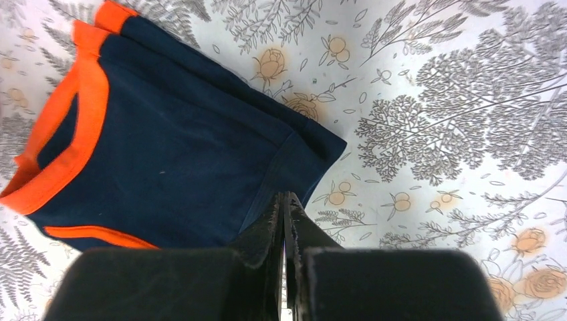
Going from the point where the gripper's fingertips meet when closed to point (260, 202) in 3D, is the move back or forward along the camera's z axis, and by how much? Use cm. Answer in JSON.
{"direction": "forward", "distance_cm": 5.9}

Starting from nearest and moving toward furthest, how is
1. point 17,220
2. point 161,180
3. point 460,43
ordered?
point 460,43, point 161,180, point 17,220

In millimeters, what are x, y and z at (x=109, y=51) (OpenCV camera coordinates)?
(-118, -74, 190)

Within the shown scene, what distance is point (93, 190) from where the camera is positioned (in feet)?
0.73

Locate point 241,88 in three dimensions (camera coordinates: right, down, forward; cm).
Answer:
(-3.1, -5.1, 19.6)

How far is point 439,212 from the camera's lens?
0.21 metres

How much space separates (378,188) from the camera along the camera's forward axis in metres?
0.21

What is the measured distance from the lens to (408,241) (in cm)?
21.9

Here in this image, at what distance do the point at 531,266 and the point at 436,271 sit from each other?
250 mm

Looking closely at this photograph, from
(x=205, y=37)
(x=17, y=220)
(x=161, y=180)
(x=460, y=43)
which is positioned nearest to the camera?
(x=460, y=43)

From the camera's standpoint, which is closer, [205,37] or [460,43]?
[460,43]

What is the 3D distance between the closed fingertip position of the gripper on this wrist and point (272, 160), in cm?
5.5

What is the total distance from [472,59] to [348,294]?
0.20 m

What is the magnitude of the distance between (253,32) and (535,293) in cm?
28.2

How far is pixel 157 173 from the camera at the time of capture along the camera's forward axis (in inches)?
8.52

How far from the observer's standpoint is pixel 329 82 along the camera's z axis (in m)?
0.19

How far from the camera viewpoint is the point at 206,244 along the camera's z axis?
0.733 ft

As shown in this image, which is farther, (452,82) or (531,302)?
(531,302)

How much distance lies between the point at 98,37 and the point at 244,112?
10.8 centimetres

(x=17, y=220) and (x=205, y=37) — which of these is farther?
(x=17, y=220)

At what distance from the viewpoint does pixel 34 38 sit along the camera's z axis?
21.4 cm

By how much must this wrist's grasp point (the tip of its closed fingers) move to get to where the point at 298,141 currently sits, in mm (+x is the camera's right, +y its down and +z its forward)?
(9, -33, 44)

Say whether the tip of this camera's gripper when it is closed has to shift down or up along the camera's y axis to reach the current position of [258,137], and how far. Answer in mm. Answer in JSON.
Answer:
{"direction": "up", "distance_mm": 36}

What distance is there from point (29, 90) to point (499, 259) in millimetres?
387

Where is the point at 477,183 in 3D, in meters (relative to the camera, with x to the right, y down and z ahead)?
(0.132, 0.014, 0.198)

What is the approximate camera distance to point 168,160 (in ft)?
0.70
